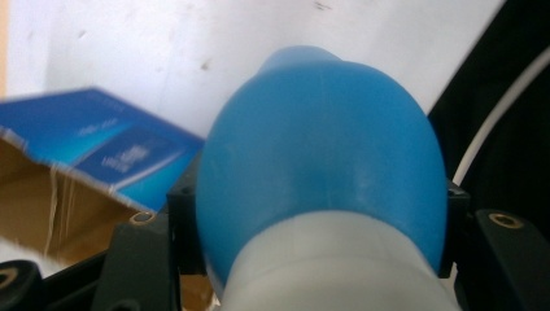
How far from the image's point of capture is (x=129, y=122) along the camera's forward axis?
31.9 centimetres

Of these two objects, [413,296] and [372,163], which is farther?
[372,163]

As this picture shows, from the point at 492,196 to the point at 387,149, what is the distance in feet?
1.286

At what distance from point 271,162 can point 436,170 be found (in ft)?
0.140

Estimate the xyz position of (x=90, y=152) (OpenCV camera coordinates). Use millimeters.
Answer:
(-161, -3, 243)

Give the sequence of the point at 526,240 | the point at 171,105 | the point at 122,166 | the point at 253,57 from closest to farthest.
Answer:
the point at 526,240 < the point at 122,166 < the point at 253,57 < the point at 171,105

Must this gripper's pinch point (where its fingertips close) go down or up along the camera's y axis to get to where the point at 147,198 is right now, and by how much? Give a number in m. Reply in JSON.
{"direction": "down", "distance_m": 0.028}

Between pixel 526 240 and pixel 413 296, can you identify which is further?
pixel 526 240

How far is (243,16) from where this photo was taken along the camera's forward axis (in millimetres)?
307

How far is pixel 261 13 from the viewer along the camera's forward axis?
30.4 cm

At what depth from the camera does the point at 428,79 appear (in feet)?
1.009

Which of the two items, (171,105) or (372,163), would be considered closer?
(372,163)

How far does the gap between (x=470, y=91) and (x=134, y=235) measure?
376 millimetres

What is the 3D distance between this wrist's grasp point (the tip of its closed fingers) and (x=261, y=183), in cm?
4.9

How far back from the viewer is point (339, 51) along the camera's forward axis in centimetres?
30.8

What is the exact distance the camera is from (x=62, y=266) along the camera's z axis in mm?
246

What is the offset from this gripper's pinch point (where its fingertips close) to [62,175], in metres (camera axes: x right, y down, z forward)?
(-0.185, 0.009, 0.118)

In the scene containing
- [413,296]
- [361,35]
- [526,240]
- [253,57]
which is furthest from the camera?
[253,57]

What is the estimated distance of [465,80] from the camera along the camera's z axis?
0.317 m

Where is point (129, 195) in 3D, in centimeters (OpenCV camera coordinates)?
(-11.6, 3.1, 22.2)

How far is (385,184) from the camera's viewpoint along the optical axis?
64 millimetres

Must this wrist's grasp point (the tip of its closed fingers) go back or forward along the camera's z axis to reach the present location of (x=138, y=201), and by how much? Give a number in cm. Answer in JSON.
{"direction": "forward", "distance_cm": 10.7}

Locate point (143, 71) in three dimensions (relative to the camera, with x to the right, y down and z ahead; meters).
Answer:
(-0.161, -0.103, 0.343)

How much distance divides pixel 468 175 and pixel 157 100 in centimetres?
41.4

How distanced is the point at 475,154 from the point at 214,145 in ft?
1.279

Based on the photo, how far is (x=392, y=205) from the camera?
6.3cm

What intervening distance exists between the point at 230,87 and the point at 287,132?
28.6 cm
